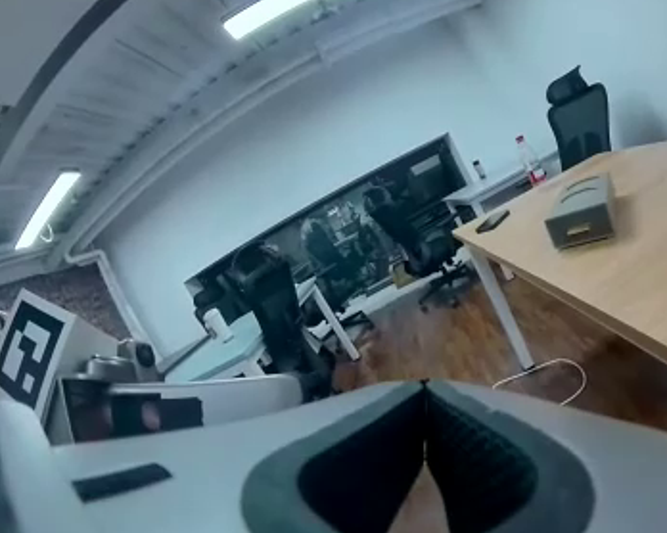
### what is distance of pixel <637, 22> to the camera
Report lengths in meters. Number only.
0.682

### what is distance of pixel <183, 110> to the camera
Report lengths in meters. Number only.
3.035

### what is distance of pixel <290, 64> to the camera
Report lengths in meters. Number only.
2.253

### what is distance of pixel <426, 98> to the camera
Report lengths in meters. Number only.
2.703

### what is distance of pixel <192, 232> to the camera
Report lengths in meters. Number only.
3.522

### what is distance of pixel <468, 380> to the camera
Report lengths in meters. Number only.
1.325

